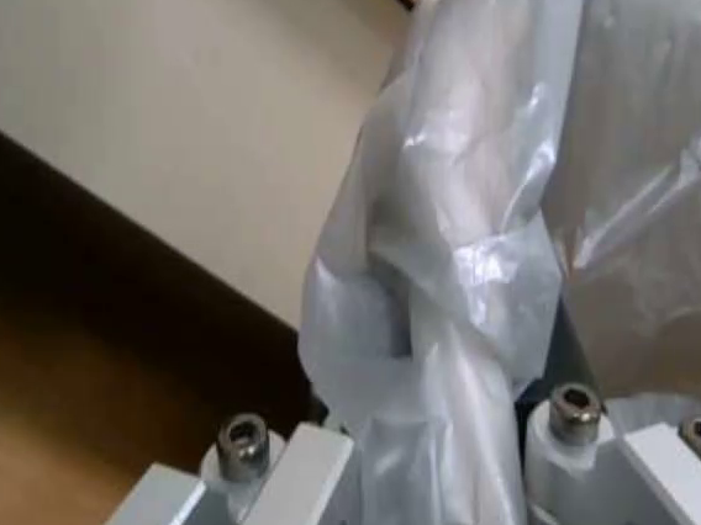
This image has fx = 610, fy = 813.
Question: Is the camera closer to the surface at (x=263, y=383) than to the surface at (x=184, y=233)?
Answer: no

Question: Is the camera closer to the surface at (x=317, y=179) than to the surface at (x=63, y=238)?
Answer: yes

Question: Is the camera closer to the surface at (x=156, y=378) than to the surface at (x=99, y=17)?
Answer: no

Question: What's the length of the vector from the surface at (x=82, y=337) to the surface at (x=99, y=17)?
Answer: About 33.5 cm apart.

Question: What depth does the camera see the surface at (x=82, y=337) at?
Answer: That's 55.0 cm.

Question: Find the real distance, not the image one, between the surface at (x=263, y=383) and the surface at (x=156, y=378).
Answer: Just about 12.3 cm.

